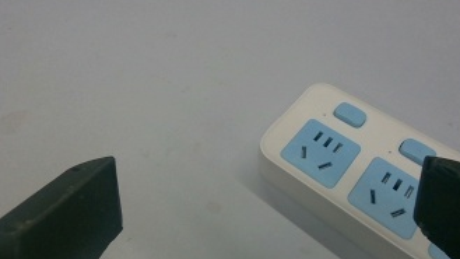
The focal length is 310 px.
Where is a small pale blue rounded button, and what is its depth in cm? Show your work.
Position in the image: (350, 115)
Edge pixels: (337, 107), (364, 122)
Apparent size = sqrt((364 - 337)**2 + (122 - 107)**2) = 31 px
Physical size ~ 1.8 cm
Distance from the camera = focal length * physical size / apparent size = 310 * 1.8 / 31 = 18.0 cm
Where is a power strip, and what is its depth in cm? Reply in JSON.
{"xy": [344, 154], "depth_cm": 16.8}
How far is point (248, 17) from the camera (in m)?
0.284
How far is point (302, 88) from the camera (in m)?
0.234
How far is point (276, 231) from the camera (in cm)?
17.6
